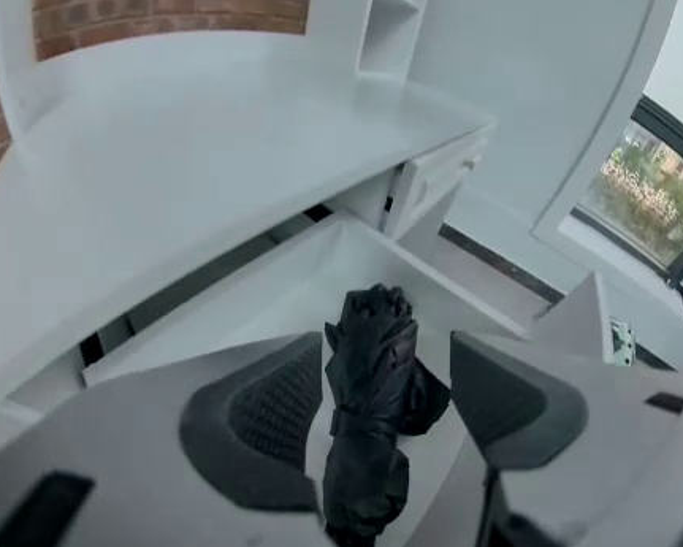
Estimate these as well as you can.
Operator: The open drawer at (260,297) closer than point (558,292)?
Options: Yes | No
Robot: Yes
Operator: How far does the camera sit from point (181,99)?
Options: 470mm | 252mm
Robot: 252mm
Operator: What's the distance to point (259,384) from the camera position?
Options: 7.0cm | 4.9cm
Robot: 7.0cm
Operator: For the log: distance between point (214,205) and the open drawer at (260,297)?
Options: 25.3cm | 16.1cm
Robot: 16.1cm
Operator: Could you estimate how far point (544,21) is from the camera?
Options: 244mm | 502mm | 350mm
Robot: 350mm
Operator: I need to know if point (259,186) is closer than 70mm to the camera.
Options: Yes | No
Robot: No
